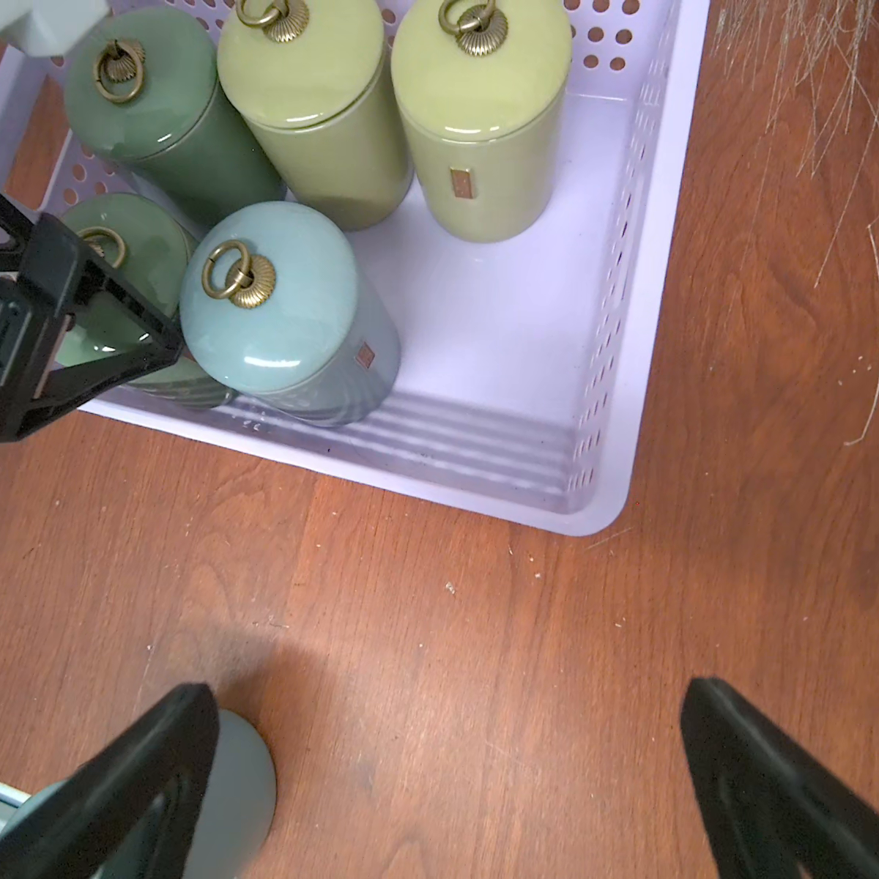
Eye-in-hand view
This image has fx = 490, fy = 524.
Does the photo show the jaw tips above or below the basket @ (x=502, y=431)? The jaw tips appear below the basket @ (x=502, y=431) in the photo.
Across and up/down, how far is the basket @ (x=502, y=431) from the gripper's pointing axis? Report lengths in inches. Move 0.9in right and 1.2in down.
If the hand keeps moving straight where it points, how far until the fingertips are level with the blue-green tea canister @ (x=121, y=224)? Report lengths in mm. The blue-green tea canister @ (x=121, y=224) is 165mm ahead.
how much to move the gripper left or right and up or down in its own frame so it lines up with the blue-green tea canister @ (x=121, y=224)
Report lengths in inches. You'd move 5.8in left and 2.7in up.
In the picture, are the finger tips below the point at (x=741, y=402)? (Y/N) Y.
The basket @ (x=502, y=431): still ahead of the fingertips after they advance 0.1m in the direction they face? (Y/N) Y
